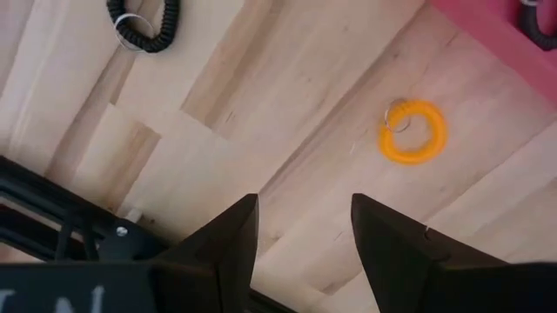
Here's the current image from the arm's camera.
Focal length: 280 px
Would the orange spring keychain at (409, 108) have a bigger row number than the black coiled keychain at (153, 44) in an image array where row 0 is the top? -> Yes
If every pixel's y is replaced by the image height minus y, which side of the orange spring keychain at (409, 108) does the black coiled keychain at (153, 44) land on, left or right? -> Left
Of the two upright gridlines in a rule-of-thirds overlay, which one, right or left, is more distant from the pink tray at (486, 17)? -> Left
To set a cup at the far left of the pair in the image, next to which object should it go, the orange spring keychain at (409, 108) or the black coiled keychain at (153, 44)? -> The black coiled keychain
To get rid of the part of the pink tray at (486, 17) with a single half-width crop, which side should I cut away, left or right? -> Right
